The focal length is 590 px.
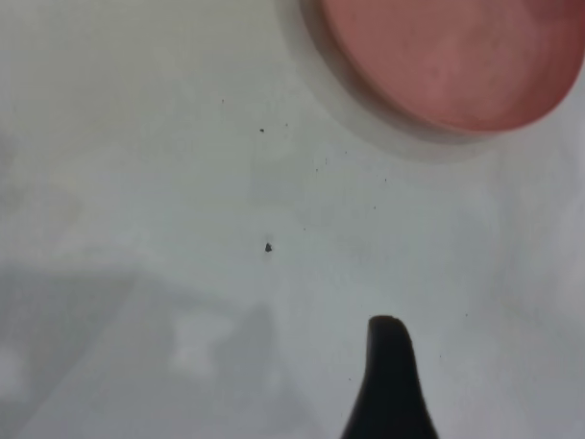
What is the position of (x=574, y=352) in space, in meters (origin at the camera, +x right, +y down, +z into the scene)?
(0.188, 0.088, 0.392)

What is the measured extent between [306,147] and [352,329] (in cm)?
10.8

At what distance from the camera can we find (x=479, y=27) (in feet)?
1.26

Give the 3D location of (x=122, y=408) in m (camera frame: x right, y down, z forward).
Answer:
(-0.082, 0.091, 0.286)

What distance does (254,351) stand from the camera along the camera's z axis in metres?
0.31

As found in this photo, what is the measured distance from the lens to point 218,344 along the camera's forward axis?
30.7 centimetres

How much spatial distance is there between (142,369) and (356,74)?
20.9 cm

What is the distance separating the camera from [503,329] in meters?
0.37

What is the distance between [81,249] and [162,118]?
8.0 centimetres

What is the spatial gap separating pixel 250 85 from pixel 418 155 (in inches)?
4.49

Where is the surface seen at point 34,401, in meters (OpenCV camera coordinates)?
(-0.118, 0.083, 0.273)

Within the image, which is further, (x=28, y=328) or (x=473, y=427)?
(x=473, y=427)

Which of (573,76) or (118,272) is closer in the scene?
(118,272)

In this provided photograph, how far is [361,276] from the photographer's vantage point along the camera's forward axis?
0.34m

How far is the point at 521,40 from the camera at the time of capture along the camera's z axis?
0.39 m

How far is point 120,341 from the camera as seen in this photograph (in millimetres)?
290

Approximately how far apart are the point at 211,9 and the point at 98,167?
4.34 inches

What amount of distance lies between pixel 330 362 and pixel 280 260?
64 mm

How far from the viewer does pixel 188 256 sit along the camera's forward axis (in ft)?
1.01

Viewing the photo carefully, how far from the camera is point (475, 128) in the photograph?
0.35 metres
